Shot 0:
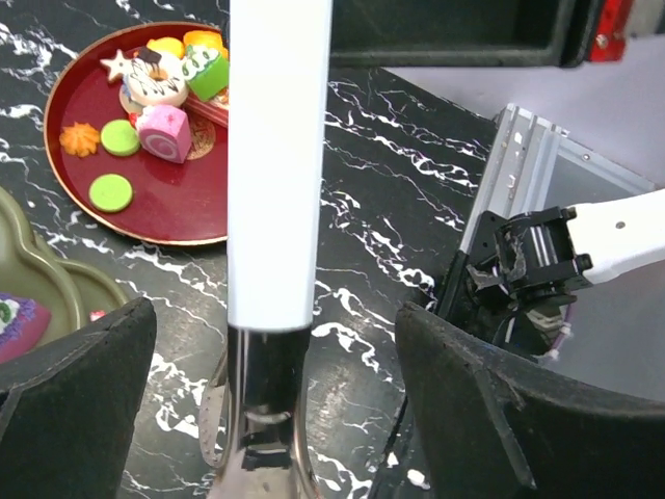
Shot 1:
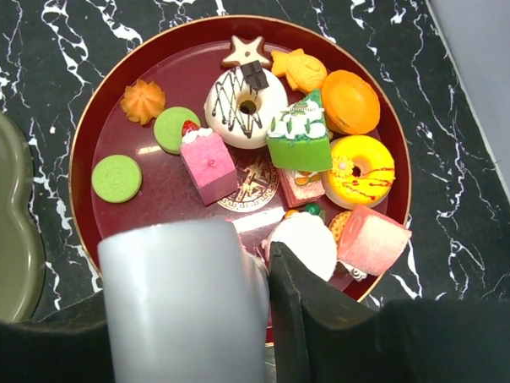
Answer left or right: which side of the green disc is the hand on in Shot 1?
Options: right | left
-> right
